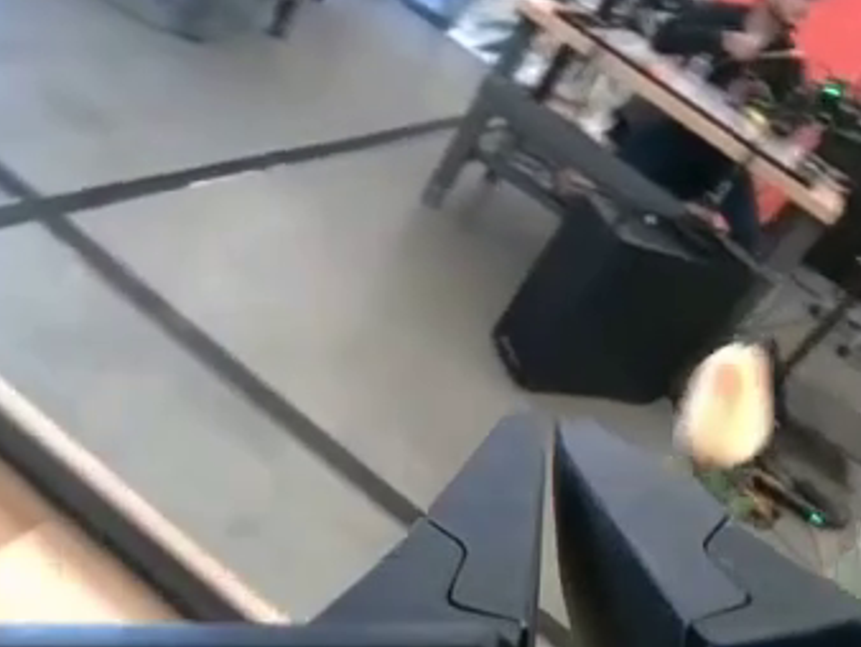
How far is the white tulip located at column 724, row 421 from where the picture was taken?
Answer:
32.9cm
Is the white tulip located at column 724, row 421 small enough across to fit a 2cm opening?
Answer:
No
